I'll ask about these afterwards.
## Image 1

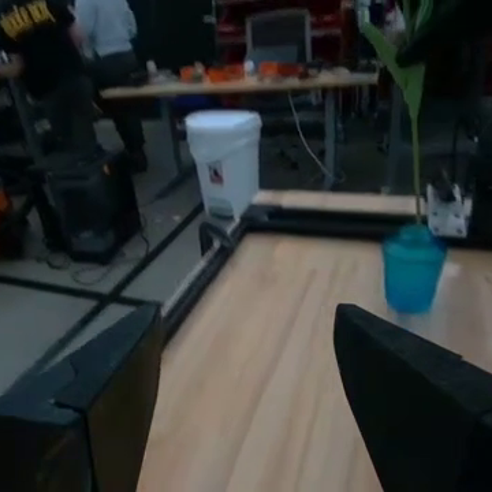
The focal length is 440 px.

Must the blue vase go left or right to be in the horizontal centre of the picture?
Left.
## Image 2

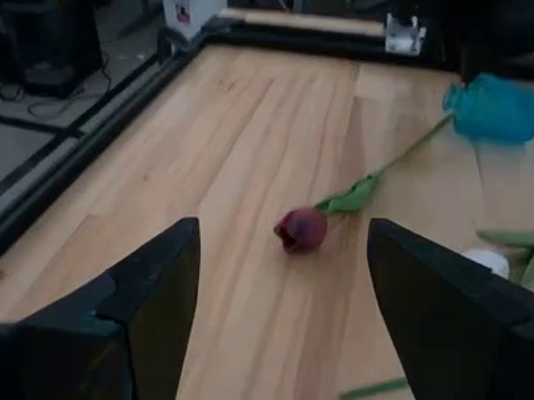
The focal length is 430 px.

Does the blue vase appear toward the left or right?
Right.
